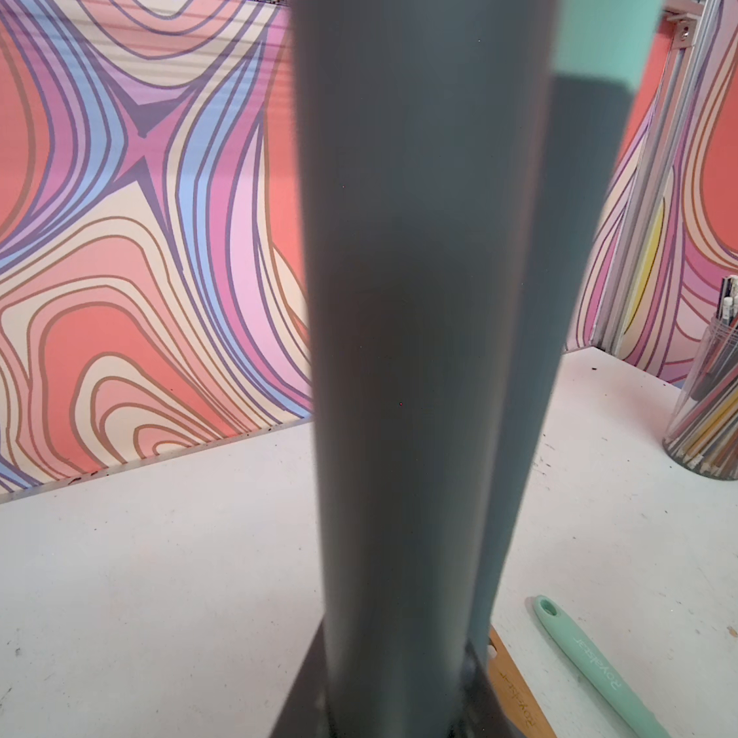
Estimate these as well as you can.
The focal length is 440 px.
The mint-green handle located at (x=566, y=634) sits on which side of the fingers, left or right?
Looks like right.
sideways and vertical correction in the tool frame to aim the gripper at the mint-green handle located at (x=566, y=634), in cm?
Move 13.1 cm to the right and 20.2 cm down.
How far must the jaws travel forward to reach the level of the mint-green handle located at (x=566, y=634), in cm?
14.3 cm ahead.
